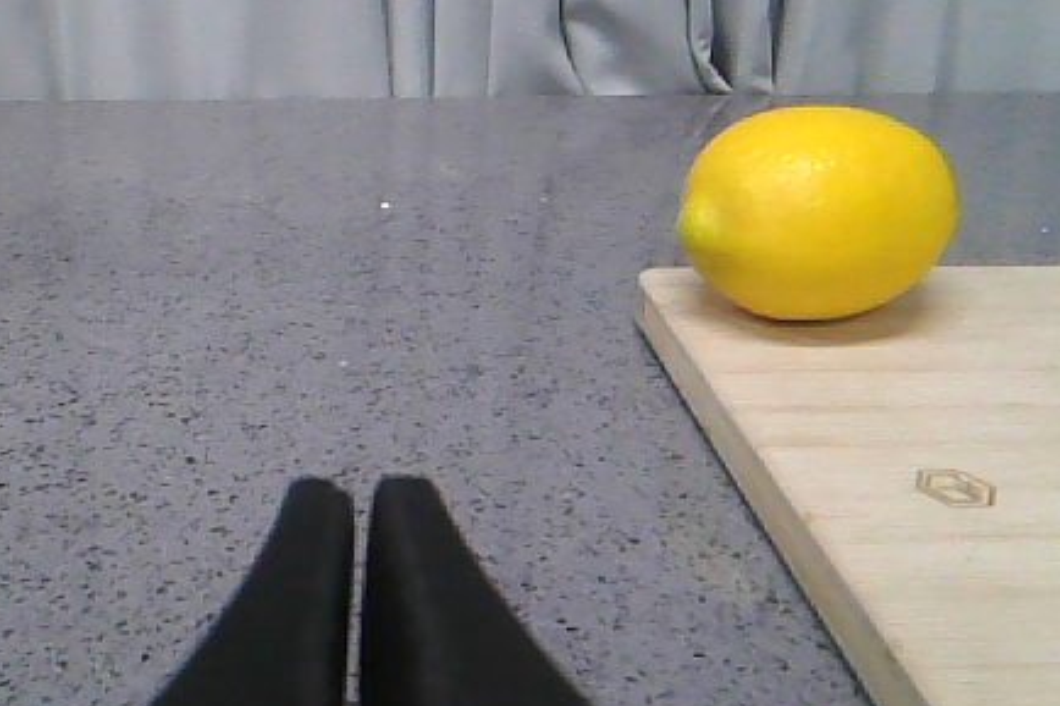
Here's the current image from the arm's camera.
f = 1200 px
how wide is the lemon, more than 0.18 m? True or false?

False

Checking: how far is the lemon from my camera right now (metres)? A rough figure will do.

About 0.34 m

